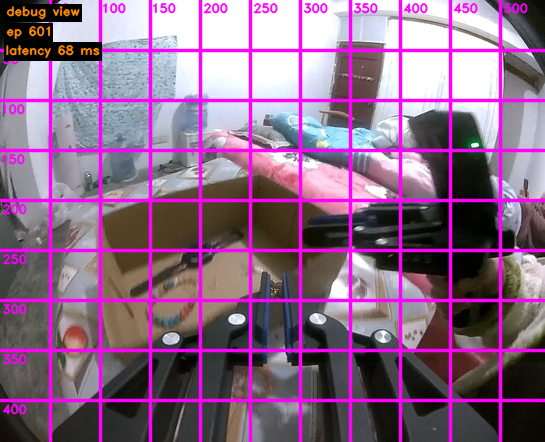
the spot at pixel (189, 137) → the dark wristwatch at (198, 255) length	182.8 cm.
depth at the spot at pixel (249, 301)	9.6 cm.
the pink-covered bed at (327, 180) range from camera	60.8 cm.
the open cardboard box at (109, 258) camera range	22.0 cm.
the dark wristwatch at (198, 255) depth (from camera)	32.5 cm.
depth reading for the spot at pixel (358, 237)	14.2 cm.
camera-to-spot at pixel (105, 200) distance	45.0 cm.
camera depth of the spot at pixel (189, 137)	175.3 cm.
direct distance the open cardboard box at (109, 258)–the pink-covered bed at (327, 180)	58.0 cm.
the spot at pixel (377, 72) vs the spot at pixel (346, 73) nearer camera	The spot at pixel (377, 72).
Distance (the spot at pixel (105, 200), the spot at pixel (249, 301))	59.6 cm.
